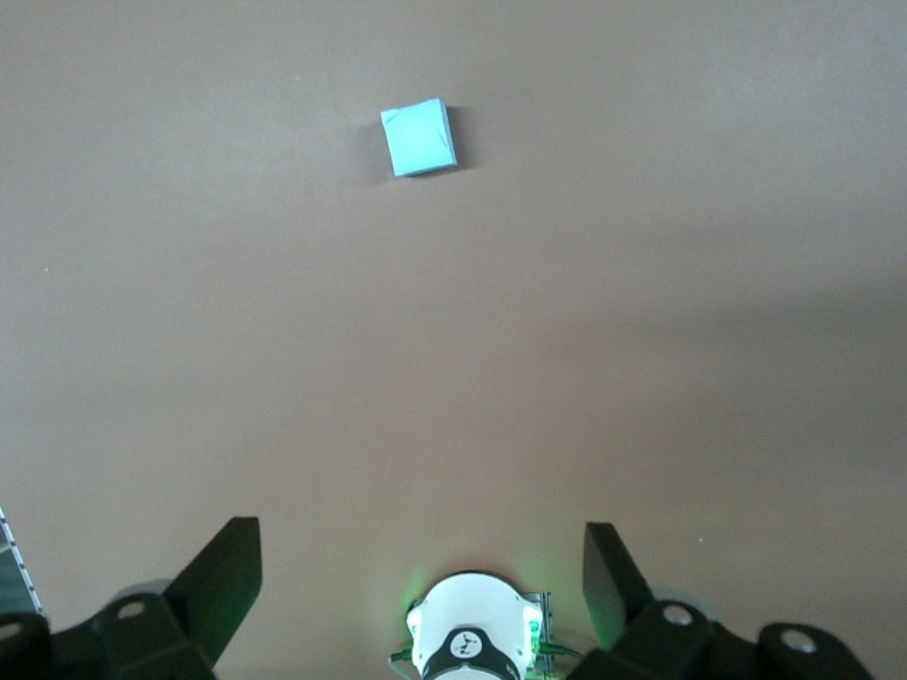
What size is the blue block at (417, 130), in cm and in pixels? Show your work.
Actual size ≈ 6.3 cm
Edge pixels: (411, 105), (427, 171)
Size in pixels = √((427 − 411)² + (171 − 105)²) = 68 px
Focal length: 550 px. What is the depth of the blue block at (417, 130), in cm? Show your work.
Distance from the camera = focal length × actual size ÷ size in pixels = 550 × 6.3 ÷ 68 = 51.0 cm
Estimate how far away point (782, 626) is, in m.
0.10
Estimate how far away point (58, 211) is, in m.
0.64
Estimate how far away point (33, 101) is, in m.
0.60
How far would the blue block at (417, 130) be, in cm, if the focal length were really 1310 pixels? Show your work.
Distance from the camera = focal length × actual size ÷ size in pixels = 1310 × 6.3 ÷ 68 = 121.4 cm
